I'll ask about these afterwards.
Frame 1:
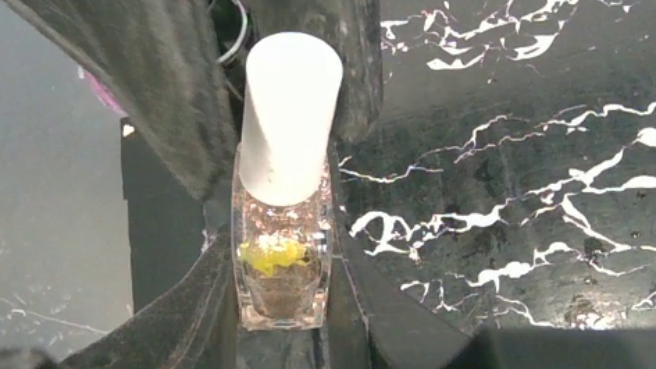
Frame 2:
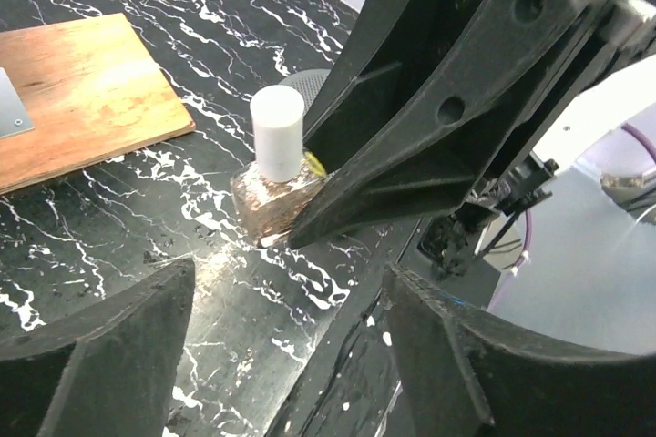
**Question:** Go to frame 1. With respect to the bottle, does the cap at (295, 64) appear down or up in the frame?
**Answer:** up

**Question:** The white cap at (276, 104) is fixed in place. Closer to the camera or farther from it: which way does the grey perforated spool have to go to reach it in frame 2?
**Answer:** closer

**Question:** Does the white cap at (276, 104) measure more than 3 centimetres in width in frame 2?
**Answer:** Nope.

